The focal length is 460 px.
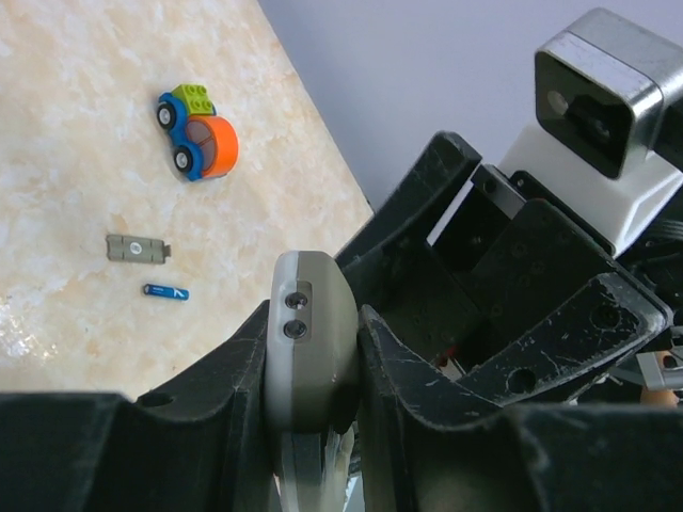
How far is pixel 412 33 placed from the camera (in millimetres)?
693

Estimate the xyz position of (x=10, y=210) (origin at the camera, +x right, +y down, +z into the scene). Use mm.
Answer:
(-251, -34, 332)

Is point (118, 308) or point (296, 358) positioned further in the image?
point (118, 308)

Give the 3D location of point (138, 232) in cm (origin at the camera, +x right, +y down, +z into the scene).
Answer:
(-19.0, -2.2, 41.9)

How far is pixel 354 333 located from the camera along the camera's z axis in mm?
113

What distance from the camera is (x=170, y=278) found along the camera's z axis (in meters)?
0.436

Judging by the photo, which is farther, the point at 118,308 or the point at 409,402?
the point at 118,308

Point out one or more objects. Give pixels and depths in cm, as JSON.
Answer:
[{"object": "remote", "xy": [313, 346], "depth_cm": 9.9}, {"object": "blue battery", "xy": [167, 291], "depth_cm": 42.0}]

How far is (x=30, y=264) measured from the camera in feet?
1.099

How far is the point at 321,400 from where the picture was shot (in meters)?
0.095

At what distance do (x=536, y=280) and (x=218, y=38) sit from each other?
1.807ft

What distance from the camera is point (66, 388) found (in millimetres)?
335

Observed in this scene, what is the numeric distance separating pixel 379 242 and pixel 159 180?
33.3 cm

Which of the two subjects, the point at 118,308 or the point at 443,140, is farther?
the point at 118,308

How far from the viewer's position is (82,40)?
41.9 cm

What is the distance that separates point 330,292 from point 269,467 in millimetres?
45

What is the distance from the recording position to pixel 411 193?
7.68 inches

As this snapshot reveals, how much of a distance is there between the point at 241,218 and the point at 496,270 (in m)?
0.396
